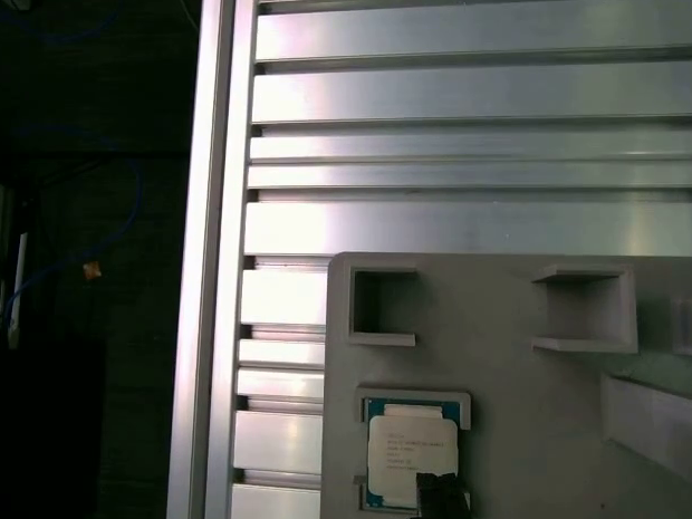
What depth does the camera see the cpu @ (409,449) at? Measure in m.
Approx. 0.211 m
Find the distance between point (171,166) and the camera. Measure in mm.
Approx. 1191 mm
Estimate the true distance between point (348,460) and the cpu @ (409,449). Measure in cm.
Approx. 3.5 cm
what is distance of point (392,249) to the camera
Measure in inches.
Approx. 9.6 in
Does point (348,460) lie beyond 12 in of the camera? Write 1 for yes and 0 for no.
0
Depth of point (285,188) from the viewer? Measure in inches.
Approx. 10.2 in
